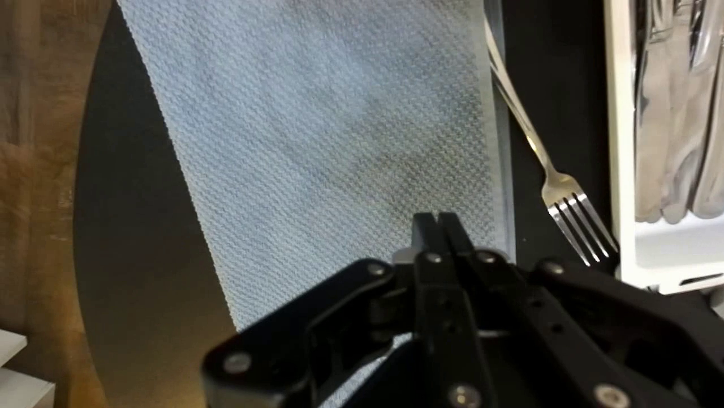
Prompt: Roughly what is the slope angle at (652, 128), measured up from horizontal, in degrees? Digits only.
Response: 15

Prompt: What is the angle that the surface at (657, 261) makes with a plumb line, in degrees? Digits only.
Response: 11

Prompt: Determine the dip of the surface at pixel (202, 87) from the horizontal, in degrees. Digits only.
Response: 2

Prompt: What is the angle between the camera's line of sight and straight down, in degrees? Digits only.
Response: 22

